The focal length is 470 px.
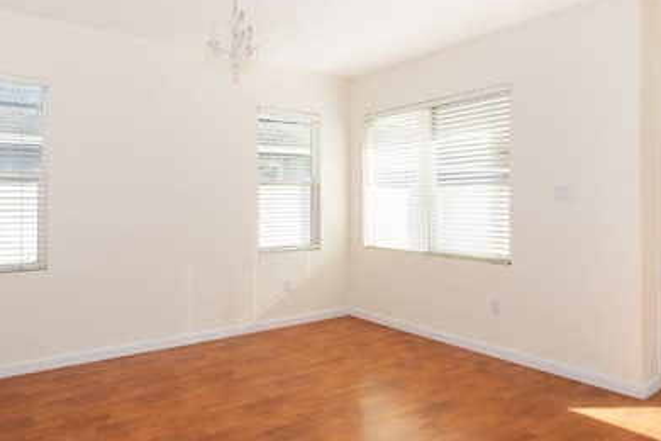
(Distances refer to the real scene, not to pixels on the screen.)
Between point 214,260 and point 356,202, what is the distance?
183 centimetres

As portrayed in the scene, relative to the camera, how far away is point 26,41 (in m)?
3.27

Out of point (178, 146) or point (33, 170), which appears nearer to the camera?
point (33, 170)

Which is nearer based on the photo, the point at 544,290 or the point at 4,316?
the point at 4,316

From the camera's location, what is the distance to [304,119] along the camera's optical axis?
16.6ft

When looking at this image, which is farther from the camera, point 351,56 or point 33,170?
point 351,56

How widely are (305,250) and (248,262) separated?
744mm

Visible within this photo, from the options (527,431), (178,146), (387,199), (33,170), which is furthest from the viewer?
(387,199)

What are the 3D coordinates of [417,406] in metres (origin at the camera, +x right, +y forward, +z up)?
(0.53, 3.06, -1.17)

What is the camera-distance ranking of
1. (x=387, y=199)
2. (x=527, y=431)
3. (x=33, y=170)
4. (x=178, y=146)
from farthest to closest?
(x=387, y=199) → (x=178, y=146) → (x=33, y=170) → (x=527, y=431)

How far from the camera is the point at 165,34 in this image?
3.79 m

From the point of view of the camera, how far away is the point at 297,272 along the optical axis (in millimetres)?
4999

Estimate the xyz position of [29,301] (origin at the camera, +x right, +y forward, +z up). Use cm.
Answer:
(-230, 331, -61)

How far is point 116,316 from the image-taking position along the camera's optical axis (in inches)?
148

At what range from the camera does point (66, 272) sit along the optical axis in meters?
3.48

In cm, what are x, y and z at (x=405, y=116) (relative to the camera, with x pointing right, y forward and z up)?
(72, 487, 105)

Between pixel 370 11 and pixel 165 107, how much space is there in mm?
1884

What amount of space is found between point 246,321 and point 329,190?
171 centimetres

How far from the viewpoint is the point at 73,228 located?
3.50m

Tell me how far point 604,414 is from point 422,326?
1806 millimetres

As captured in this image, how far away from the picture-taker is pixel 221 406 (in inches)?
115

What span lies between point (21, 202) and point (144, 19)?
66.4 inches

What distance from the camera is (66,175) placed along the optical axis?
3461mm
